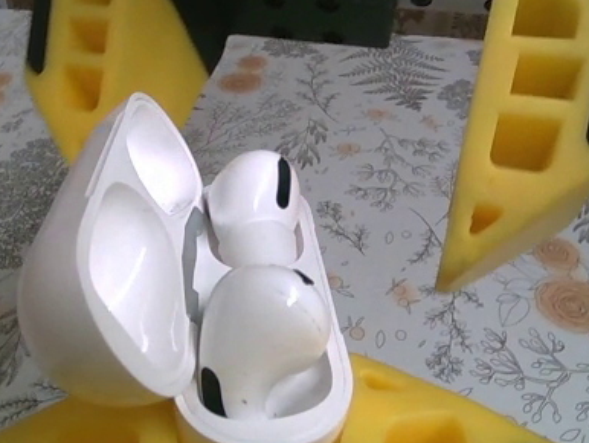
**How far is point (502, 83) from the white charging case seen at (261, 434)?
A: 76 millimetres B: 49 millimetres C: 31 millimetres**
A

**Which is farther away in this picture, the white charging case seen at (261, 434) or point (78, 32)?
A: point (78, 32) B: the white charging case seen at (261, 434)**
A

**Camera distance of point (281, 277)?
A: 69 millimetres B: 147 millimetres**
A

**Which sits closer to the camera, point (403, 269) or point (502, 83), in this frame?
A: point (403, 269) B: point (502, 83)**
B

